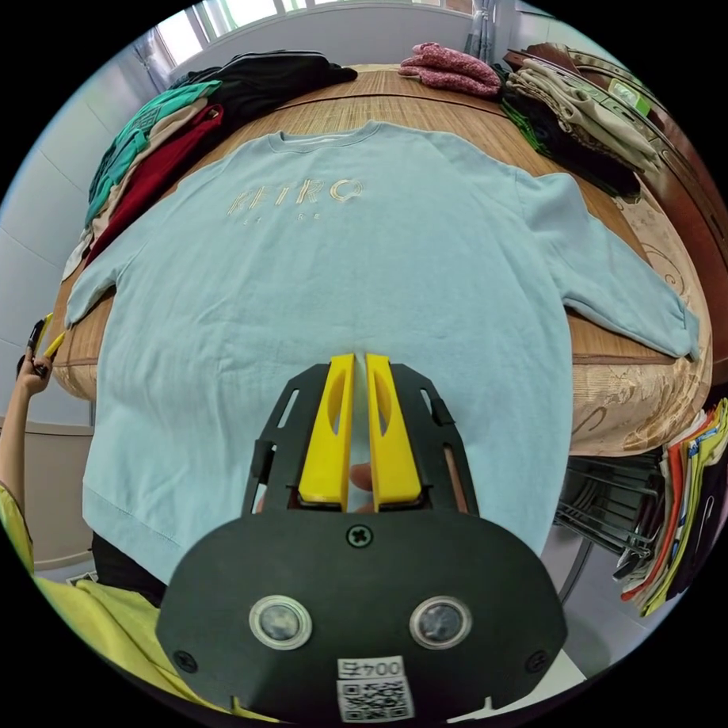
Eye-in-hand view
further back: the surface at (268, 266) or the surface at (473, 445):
The surface at (268, 266).
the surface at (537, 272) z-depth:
19.4 centimetres.
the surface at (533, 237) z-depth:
21.3 centimetres.
